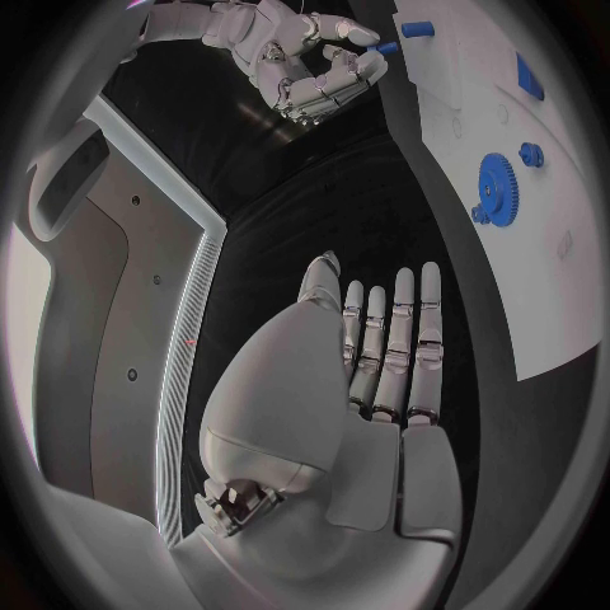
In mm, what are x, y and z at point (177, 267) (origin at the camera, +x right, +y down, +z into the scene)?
(-1037, -250, 1118)

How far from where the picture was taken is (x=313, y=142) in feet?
3.005

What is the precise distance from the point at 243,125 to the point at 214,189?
56.8 centimetres

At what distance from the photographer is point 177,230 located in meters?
1.089

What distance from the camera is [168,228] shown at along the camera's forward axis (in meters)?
1.021

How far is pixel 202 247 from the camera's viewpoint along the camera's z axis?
1.300m

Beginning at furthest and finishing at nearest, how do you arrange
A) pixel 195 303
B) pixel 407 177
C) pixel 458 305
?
pixel 195 303
pixel 407 177
pixel 458 305

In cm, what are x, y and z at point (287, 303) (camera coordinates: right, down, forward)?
(-9.5, -1.4, 80.5)

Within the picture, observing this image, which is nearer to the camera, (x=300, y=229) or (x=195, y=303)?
(x=300, y=229)

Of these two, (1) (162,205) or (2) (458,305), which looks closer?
(2) (458,305)

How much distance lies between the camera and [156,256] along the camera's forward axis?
0.964 metres

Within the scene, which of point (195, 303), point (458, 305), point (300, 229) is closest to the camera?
point (458, 305)

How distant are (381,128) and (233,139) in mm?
956

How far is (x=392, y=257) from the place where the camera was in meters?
0.573

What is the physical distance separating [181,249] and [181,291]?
10.74 inches

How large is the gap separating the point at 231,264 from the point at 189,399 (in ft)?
3.102

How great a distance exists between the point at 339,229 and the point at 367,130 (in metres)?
0.615

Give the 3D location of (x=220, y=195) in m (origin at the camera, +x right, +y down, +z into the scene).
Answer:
(-0.758, -0.776, 1.256)

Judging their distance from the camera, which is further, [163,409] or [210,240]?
[210,240]

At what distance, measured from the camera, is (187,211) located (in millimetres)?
1131

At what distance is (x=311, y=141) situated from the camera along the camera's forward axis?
91.1cm

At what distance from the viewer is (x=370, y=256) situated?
622 mm

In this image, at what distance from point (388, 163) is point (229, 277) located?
3.846 feet
